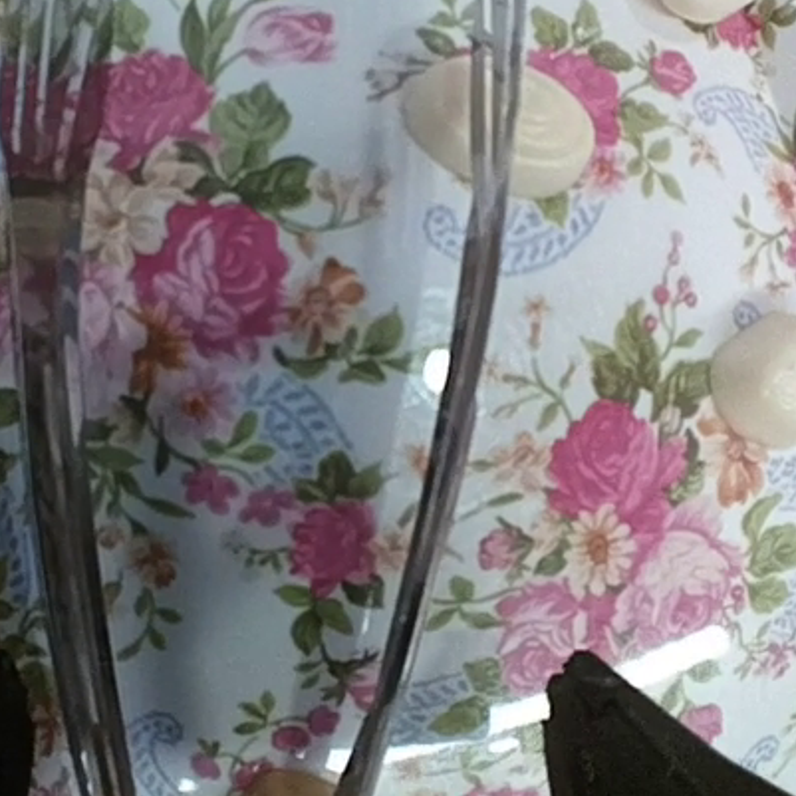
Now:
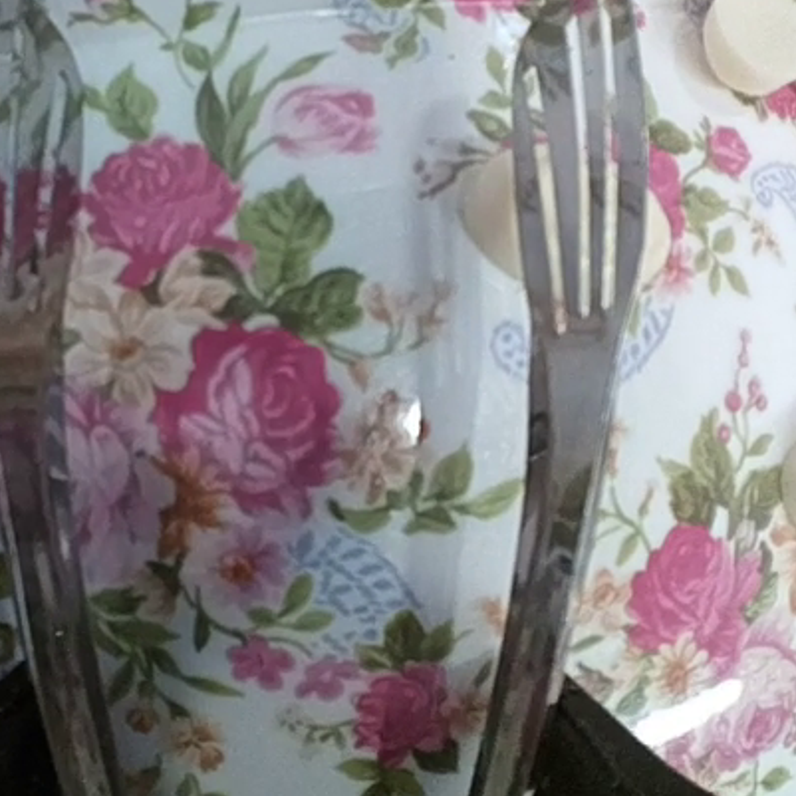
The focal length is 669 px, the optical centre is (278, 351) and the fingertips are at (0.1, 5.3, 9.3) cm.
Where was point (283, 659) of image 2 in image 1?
[230, 486]
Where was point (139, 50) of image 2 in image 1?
out of view
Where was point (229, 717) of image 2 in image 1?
[181, 537]
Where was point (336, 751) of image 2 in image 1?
[273, 575]
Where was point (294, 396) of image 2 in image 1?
[250, 260]
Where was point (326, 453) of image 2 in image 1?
[274, 309]
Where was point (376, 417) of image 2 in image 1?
[318, 281]
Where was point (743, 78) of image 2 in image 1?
[688, 6]
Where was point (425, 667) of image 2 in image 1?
[354, 504]
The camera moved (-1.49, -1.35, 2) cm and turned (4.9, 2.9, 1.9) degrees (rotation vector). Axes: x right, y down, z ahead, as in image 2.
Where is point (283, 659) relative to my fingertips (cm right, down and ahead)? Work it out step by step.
Same point in image 1: (230, 486)
Lens distortion: too large to triangulate
Estimated depth ≈ 9.9 cm
Right of the camera ≈ 0.1 cm
Down from the camera ≈ 4.9 cm
From the fingertips = (right, down, depth) - fingertips = (0.1, 4.9, 9.9) - (0.1, 5.3, 9.3) = (0.0, -0.4, 0.6) cm
Is that point where the fingertips would close? maybe
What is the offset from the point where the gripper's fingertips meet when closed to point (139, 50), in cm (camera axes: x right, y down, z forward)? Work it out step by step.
Same point in image 1: out of view, so can't triangulate
Estimated depth ≈ 11.7 cm
Right of the camera ≈ -2.6 cm
Down from the camera ≈ -5.7 cm
From the fingertips = (right, down, depth) - fingertips = (-2.6, -5.7, 11.7) - (0.1, 5.3, 9.3) = (-2.7, -11.0, 2.4) cm
Is that point where the fingertips would close? no
